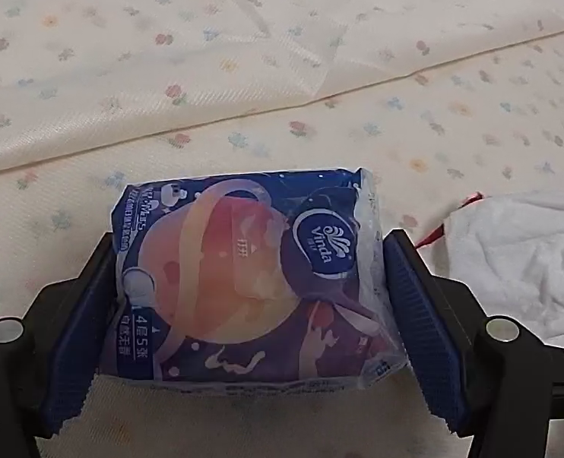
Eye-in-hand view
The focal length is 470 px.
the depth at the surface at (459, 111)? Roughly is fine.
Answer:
That's 21cm.
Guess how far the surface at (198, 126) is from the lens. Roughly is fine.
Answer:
Maybe 17cm.
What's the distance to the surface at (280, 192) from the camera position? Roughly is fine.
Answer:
12cm or so.
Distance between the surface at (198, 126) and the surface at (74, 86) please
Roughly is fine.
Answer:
Roughly 5cm in a straight line.
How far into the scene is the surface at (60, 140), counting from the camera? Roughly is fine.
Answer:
Looks like 14cm.
